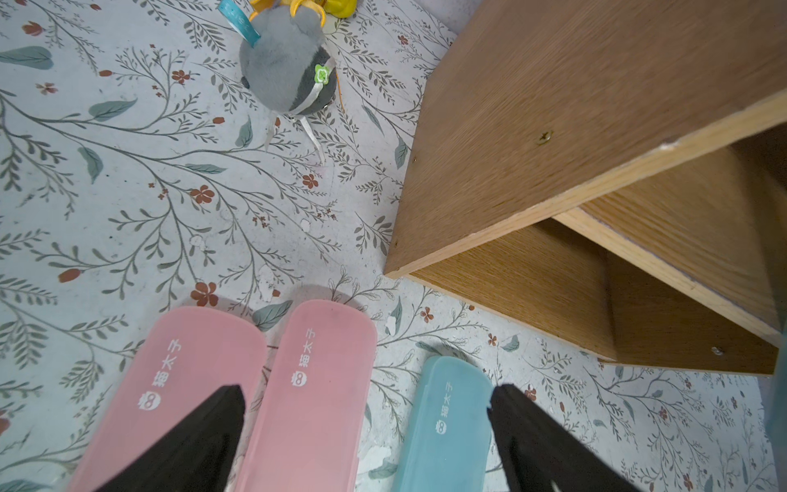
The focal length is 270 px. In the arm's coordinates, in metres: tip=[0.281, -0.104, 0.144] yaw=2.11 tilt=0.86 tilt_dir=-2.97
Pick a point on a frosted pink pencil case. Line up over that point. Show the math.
Frosted pink pencil case: at (301, 455)
Where the gripper would land: (311, 368)
Error right in the picture ≈ -0.003 m
Error up in the picture ≈ -0.051 m
Picture right, in the arm's axes = (cos(yaw), sin(yaw)) = (cos(2.11), sin(2.11)) = (-0.513, 0.858)
Picture up, in the arm's axes = (-sin(yaw), cos(yaw)) = (-0.858, -0.513)
Move = error right · picture right + error up · picture up = -0.003 · (-0.513, 0.858) + (-0.051) · (-0.858, -0.513) = (0.045, 0.024) m
New position = tip + move = (0.281, -0.104) + (0.045, 0.024) = (0.326, -0.080) m
Length of the move = √(0.045² + 0.024²) = 0.051 m
Lined up before moving (within 0.02 m)? 0.051 ≥ 0.02, so no
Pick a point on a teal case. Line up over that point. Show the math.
Teal case: at (449, 429)
Where the gripper would land: (311, 368)
Error right in the picture ≈ 0.124 m
Error up in the picture ≈ -0.052 m
Picture right, in the arm's axes = (cos(yaw), sin(yaw)) = (cos(2.11), sin(2.11)) = (-0.513, 0.858)
Picture up, in the arm's axes = (-sin(yaw), cos(yaw)) = (-0.858, -0.513)
Move = error right · picture right + error up · picture up = 0.124 · (-0.513, 0.858) + (-0.052) · (-0.858, -0.513) = (-0.019, 0.133) m
New position = tip + move = (0.281, -0.104) + (-0.019, 0.133) = (0.262, 0.029) m
Length of the move = √((-0.019)² + 0.133²) = 0.134 m
Lined up before moving (within 0.02 m)? 0.134 ≥ 0.02, so no
